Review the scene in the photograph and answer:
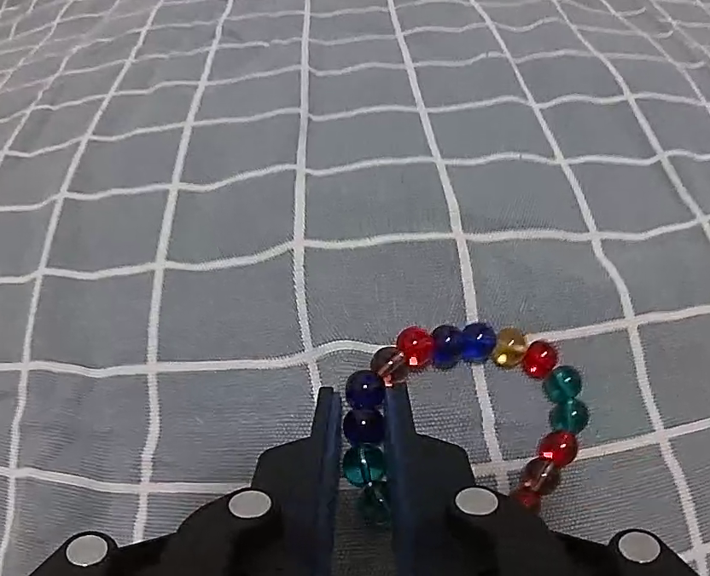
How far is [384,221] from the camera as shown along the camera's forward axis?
16.6 centimetres

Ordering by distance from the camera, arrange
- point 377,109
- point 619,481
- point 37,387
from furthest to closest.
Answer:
point 377,109 → point 37,387 → point 619,481

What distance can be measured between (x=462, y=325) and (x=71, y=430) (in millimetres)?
119

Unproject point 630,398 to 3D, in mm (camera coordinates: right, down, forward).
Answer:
(78, 32, 132)

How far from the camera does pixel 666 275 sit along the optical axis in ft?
0.502

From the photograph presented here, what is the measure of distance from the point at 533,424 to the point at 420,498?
0.064 m

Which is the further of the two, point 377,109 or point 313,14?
point 313,14

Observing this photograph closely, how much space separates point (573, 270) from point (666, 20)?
0.805 ft

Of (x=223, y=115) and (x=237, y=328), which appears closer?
(x=237, y=328)

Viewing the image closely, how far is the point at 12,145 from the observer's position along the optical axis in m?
0.211

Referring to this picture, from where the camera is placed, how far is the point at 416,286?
153 mm

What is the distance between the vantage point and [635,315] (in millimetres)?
146

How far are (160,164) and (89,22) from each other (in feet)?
0.668

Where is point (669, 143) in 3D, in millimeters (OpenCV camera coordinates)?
(134, -61, 189)

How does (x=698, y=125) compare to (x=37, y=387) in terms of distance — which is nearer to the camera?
(x=37, y=387)

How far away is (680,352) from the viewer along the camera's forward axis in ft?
0.453

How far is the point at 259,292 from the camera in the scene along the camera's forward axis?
6.14 inches

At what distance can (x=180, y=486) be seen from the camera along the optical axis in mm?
128

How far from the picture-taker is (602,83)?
0.697 ft

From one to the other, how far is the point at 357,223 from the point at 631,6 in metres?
0.271

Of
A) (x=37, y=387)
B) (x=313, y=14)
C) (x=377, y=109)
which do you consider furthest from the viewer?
(x=313, y=14)

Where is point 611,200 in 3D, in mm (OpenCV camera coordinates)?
(93, -31, 172)
